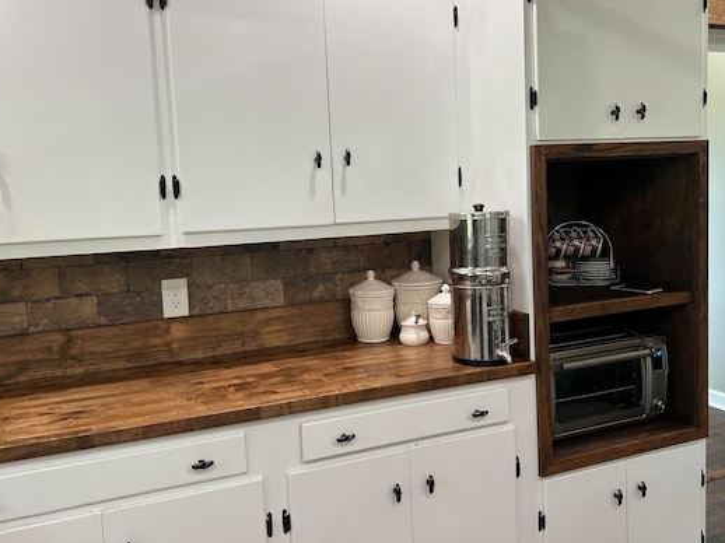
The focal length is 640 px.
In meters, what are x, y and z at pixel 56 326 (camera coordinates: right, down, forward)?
(-1.02, 0.18, 2.12)

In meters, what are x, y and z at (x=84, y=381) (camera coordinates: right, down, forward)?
(-0.89, 0.35, 2.06)

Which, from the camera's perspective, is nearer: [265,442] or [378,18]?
[265,442]

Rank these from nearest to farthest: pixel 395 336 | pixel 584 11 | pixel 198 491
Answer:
pixel 198 491, pixel 584 11, pixel 395 336

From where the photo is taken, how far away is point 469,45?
2.26 meters

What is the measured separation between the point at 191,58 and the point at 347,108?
1.71ft

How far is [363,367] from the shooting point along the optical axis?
2078 millimetres

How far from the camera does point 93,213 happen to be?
6.13 ft

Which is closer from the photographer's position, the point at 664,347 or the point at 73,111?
the point at 73,111

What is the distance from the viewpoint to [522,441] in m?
2.10

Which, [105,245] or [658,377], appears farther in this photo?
[658,377]

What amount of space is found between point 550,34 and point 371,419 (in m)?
1.31

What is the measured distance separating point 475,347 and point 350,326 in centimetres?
60

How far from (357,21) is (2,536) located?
1789 millimetres

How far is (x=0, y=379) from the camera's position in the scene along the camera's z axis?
2.05 metres

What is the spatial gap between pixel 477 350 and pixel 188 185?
1040mm

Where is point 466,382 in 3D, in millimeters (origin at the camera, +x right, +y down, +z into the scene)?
(322, 343, 1988)

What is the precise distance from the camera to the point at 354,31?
2112mm

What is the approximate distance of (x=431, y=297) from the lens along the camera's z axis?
2.41 m

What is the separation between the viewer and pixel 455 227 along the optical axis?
209 cm

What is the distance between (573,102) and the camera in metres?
2.06

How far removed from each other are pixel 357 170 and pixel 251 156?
0.36 m

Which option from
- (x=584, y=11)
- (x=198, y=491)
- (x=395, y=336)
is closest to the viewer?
(x=198, y=491)
